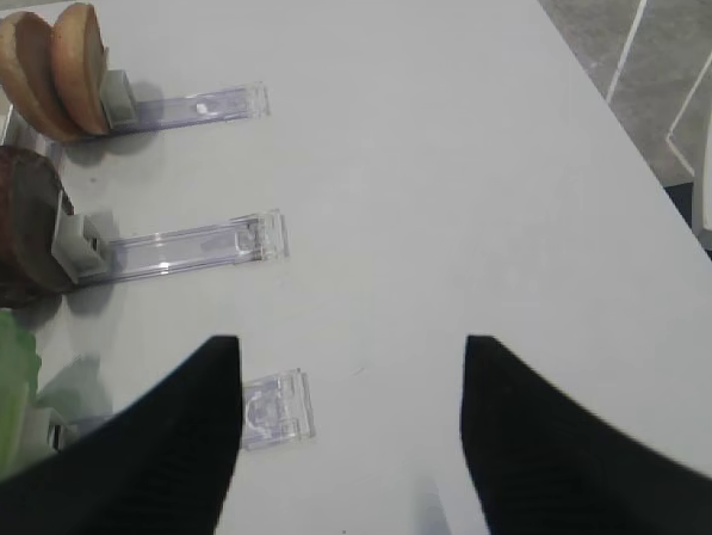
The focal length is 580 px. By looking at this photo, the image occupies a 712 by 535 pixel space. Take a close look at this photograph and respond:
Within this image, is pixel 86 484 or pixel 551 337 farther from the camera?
pixel 551 337

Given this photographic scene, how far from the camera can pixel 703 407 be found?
31.8 centimetres

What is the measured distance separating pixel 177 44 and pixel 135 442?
50.6 cm

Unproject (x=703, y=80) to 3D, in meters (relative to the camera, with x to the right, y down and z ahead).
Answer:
(0.957, -0.515, 1.613)

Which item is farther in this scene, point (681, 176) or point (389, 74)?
point (681, 176)

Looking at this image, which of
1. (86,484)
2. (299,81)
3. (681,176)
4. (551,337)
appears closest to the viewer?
(86,484)

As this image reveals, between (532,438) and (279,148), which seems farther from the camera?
(279,148)

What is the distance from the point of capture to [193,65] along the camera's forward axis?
1.633 feet

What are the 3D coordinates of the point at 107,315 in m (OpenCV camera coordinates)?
(-0.144, 0.028, 0.341)

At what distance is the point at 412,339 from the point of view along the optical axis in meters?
0.337

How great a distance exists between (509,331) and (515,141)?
168 millimetres

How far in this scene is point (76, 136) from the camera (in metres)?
0.406

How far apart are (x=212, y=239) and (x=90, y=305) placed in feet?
0.270

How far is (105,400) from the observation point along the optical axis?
1.021 feet

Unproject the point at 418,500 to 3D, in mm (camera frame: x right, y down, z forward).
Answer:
(30, 113, 287)

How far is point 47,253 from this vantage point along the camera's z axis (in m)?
0.313

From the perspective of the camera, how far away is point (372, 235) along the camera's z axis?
0.383 meters

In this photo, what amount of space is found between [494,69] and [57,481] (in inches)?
19.36

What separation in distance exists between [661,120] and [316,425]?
1556 millimetres

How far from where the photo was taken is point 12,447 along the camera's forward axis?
0.798 feet

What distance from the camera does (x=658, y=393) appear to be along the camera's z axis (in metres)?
0.323

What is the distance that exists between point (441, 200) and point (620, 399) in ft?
0.549

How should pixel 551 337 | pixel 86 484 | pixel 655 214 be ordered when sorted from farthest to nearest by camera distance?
1. pixel 655 214
2. pixel 551 337
3. pixel 86 484
